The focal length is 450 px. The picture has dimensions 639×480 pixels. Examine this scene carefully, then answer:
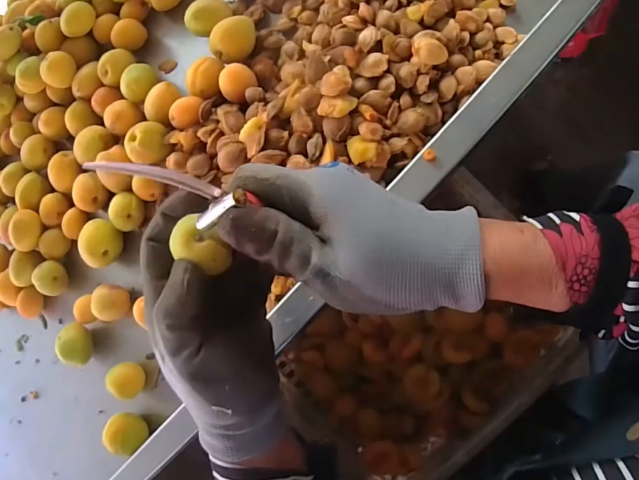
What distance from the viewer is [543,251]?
215 mm

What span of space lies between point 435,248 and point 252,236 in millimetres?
88

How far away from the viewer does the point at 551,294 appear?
0.22 metres

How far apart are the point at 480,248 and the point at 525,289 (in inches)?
1.42

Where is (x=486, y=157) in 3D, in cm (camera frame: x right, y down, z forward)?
(30.1, -15.0, 75.4)

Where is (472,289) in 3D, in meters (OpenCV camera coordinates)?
(0.078, 0.024, 0.218)

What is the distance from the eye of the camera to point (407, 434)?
54.3cm

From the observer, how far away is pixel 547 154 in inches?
28.25

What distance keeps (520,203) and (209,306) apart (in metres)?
0.67

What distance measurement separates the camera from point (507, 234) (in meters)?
0.22

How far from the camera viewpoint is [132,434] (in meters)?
0.38

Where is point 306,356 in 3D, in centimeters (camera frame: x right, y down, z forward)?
(-1.7, 15.5, 58.1)

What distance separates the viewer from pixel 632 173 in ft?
1.00

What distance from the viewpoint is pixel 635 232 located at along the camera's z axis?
0.21 metres

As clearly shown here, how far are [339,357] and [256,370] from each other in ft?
1.02

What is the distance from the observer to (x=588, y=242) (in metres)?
0.21
